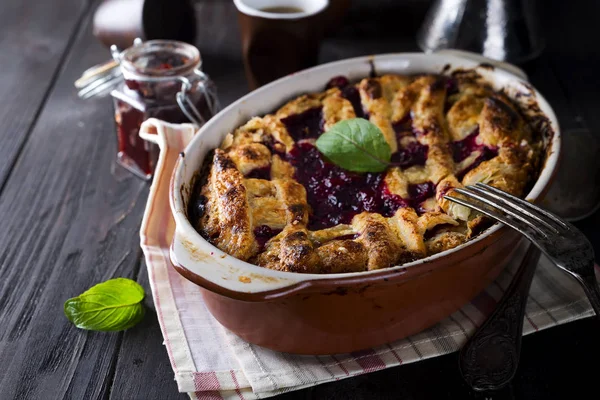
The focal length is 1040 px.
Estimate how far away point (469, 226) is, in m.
0.58
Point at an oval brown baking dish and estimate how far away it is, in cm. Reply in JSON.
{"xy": [344, 293], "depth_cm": 53.6}
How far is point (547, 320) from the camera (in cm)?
60.5
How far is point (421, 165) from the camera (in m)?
0.64
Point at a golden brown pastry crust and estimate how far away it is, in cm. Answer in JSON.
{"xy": [366, 227], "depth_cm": 58.1}
